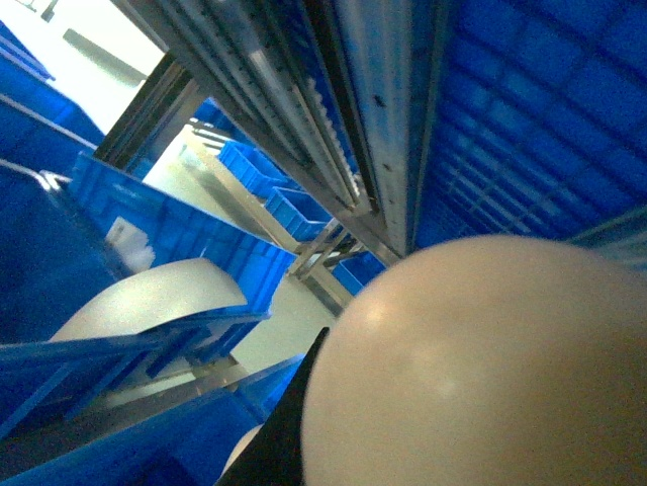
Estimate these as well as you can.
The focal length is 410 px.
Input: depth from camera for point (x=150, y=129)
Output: 824 millimetres
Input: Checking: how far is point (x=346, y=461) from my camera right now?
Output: 62 millimetres
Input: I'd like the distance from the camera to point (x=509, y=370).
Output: 56 millimetres
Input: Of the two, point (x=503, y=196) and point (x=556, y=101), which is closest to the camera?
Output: Point (x=556, y=101)
